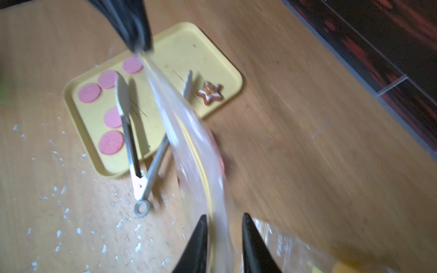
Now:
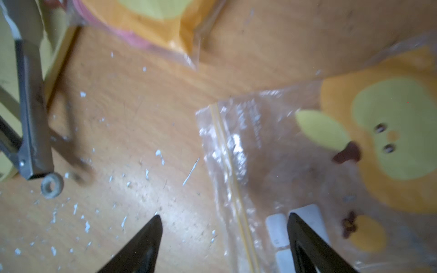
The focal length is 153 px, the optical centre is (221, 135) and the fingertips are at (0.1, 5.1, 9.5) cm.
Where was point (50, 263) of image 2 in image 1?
[95, 257]
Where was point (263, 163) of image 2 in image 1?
out of view
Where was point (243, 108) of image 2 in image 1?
[282, 239]
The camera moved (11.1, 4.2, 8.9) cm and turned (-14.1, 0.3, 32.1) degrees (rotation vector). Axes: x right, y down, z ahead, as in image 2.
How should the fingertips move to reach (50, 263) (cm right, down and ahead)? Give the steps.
Same point in image 1: (95, 257)
Lens distortion: small
Corrected for the turn = (95, 257) rotated by (14.1, -0.3, -32.1) degrees = (176, 244)
Disparity in x = 176 - 50 = 126 px
Pixels from centre = 176 - 221 = -45 px
Depth = (focal length × move right - pixels from centre × move ahead) / disparity = (153 × 11.1 - (-45) × 8.9) / 126 = (1698.3 - (-400.5)) / 126 = 2098.8 / 126 = 16.7 cm
Right of the camera ≈ -18.7 cm
Down from the camera ≈ 13.1 cm
From the fingertips = (right, down, depth) - fingertips = (-18.7, 13.1, 16.7) - (0.1, 5.1, 9.5) = (-18.8, 8.0, 7.2) cm
Is that point where the fingertips would close? no
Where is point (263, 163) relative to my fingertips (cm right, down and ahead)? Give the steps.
Same point in image 1: out of view, so can't triangulate
Estimated depth ≈ 14.9 cm
Right of the camera = (x - centre x) × depth / focal length = (263 - 221) × 14.9 / 153 = 4.1 cm
Down from the camera = (y - centre y) × depth / focal length = (163 - 135) × 14.9 / 153 = 2.7 cm
From the fingertips = (right, down, depth) - fingertips = (4.1, 2.7, 14.9) - (0.1, 5.1, 9.5) = (4.0, -2.4, 5.4) cm
Is that point where the fingertips would close? no
